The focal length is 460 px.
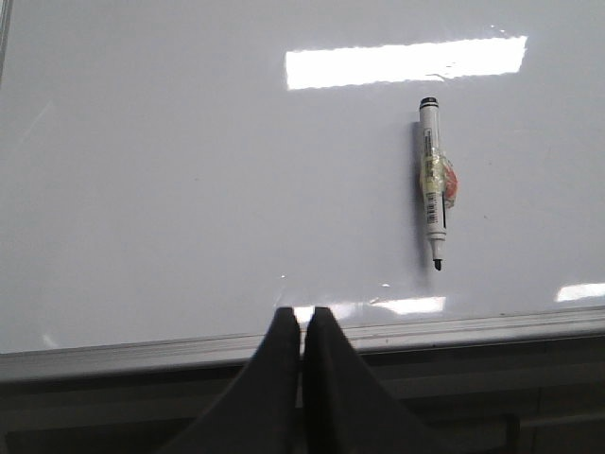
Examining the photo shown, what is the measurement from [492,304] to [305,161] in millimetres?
177

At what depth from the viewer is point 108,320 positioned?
0.33 m

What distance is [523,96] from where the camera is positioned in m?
0.40

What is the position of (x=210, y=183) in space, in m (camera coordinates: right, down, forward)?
(-0.072, -0.019, 0.360)

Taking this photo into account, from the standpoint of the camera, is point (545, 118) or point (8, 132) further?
point (545, 118)

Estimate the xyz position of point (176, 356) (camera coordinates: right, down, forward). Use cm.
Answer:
(-8.6, 10.1, 31.9)

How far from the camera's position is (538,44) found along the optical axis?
1.363ft

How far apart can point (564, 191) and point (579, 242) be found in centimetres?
4.2

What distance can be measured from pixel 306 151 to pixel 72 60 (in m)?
0.20

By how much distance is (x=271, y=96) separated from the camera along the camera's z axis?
0.39m

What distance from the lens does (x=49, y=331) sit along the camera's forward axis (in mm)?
322

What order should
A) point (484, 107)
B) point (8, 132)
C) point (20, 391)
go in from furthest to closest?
point (484, 107) → point (8, 132) → point (20, 391)

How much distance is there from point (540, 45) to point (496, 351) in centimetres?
26.7

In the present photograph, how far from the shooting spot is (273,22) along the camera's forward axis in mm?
407

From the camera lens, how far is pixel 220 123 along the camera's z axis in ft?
1.23

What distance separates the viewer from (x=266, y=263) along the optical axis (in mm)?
344

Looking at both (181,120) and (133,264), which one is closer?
(133,264)

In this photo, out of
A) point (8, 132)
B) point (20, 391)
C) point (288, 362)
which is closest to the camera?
point (288, 362)

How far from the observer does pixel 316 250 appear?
1.147 ft

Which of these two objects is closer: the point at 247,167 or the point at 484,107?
the point at 247,167

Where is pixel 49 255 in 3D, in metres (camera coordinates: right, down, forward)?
(-0.181, 0.034, 0.336)

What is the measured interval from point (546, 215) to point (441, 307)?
0.377 feet

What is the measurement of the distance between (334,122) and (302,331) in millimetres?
179
